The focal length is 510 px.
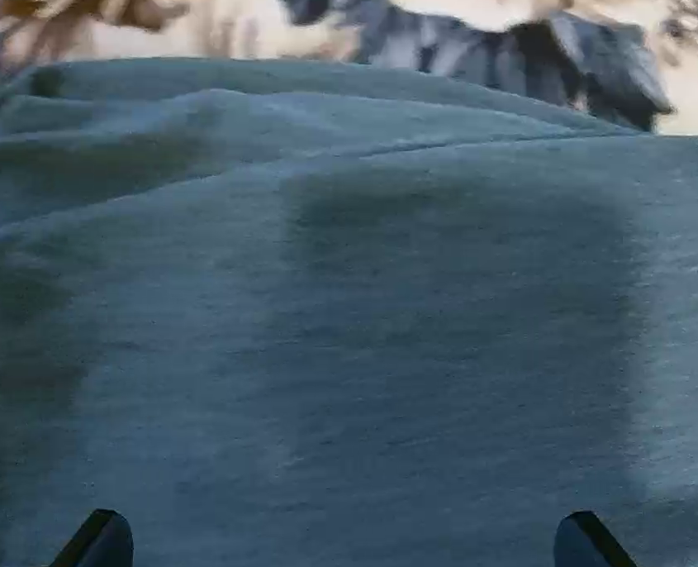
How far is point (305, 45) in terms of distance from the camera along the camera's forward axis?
18.5 centimetres

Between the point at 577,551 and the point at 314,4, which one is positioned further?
the point at 314,4

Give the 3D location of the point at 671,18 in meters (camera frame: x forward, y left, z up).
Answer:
(0.179, -0.144, 0.129)

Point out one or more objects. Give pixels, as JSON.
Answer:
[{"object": "pants", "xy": [311, 336]}]

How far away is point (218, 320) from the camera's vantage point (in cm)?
13.4

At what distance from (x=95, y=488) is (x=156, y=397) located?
35 millimetres

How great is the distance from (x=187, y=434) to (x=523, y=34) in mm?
188

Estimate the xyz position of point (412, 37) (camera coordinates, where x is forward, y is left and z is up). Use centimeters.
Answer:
(18.3, -2.4, 9.6)

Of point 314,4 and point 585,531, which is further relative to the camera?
point 314,4

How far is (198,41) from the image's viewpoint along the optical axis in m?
0.189

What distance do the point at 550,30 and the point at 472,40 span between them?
0.034m

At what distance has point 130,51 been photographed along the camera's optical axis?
7.49 inches

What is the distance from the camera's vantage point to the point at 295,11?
0.620ft

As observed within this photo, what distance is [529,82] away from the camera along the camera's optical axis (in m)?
0.176

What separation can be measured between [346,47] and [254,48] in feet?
0.117

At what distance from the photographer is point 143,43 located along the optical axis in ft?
0.626

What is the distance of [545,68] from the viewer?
17.7 cm
